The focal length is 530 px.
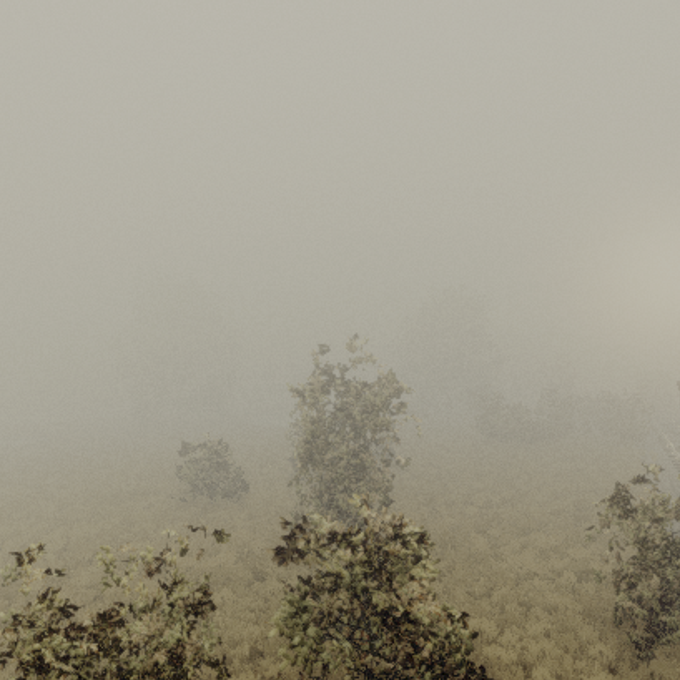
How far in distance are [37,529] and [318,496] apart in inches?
426

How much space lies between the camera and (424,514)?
838 inches

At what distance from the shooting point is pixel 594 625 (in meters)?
12.5

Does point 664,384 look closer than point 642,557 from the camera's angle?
No

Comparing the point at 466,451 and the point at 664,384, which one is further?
the point at 664,384

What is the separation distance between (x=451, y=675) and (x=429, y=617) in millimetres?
1128

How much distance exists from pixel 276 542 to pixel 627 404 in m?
32.5

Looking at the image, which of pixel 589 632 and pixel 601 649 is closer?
pixel 601 649

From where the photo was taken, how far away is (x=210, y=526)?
20587mm

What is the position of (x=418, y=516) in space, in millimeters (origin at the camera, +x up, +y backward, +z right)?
(-6720, -20835, 2983)

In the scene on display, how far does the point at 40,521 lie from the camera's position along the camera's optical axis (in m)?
21.6

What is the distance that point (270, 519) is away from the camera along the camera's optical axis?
2088 centimetres

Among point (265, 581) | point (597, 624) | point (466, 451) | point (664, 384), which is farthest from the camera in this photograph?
point (664, 384)

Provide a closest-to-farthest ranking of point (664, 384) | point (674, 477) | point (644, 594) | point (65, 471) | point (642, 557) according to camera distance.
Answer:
1. point (644, 594)
2. point (642, 557)
3. point (674, 477)
4. point (65, 471)
5. point (664, 384)

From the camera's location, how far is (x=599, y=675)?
9783 mm

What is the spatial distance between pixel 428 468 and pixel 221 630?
19605 mm

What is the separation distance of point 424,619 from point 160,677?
3.76 metres

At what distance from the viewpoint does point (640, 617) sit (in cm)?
1147
